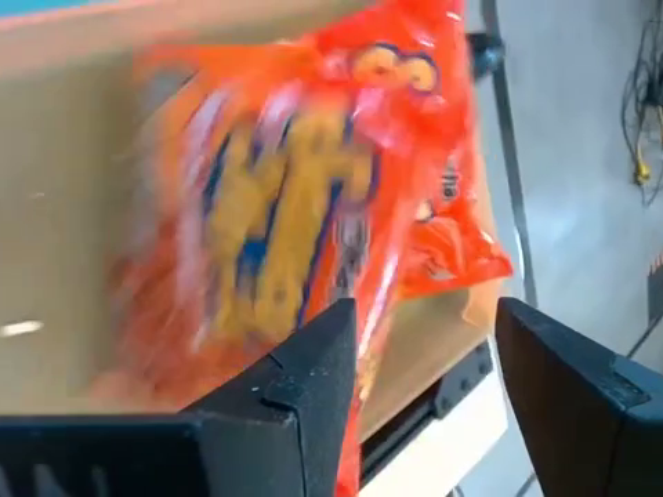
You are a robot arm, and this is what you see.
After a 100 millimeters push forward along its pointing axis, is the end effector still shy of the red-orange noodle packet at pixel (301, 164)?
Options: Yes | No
No
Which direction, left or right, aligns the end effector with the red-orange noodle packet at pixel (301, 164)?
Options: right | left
left
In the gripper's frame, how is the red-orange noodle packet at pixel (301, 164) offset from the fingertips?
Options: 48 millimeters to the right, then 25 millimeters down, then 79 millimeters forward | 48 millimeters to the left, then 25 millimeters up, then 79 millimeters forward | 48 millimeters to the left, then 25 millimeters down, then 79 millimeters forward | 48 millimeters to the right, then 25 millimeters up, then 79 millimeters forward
48 millimeters to the left, then 25 millimeters up, then 79 millimeters forward
